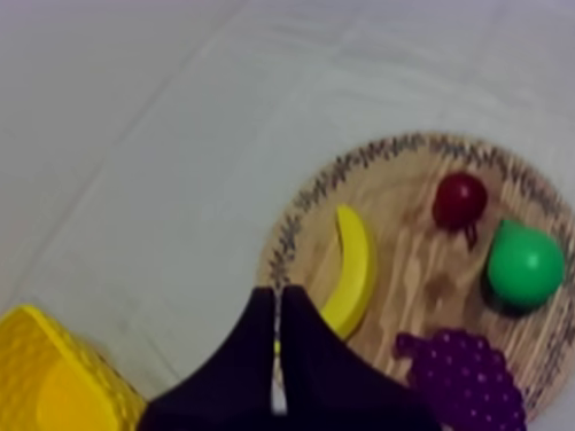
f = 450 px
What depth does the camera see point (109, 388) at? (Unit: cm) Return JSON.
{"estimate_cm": 34.6}
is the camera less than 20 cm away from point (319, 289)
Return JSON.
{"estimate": false}
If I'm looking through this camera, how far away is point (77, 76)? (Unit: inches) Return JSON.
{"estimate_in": 20.4}
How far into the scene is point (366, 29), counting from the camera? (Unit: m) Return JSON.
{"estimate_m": 0.578}
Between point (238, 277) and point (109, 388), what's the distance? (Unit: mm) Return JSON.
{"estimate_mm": 181}
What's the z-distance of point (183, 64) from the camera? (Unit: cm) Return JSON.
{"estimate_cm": 64.4}
